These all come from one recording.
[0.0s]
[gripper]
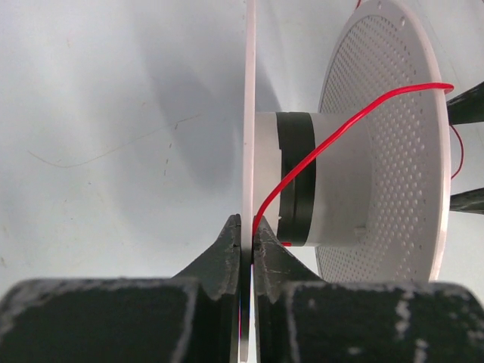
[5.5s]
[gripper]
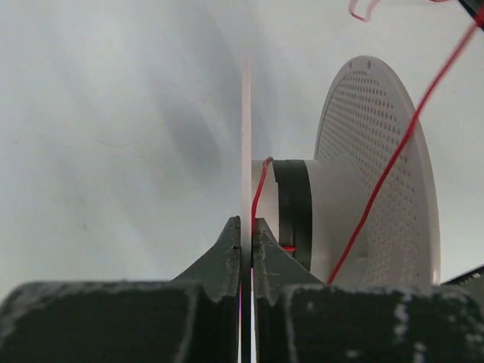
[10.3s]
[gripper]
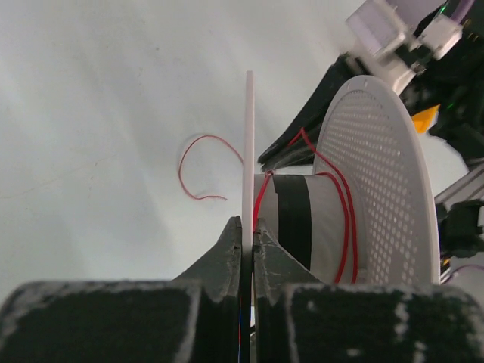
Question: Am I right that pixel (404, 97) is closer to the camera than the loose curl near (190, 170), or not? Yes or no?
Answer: Yes

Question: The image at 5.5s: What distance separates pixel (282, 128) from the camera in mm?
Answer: 370 millimetres

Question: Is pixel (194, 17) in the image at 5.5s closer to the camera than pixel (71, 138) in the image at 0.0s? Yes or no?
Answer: No

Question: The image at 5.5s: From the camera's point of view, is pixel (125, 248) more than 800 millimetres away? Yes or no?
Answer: No

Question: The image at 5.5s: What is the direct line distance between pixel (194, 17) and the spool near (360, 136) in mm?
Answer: 282 millimetres

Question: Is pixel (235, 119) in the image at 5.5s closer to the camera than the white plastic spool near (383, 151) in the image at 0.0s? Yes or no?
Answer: No

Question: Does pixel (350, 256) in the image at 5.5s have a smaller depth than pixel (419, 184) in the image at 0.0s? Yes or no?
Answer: No

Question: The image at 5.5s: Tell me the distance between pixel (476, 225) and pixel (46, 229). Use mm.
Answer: 505 millimetres

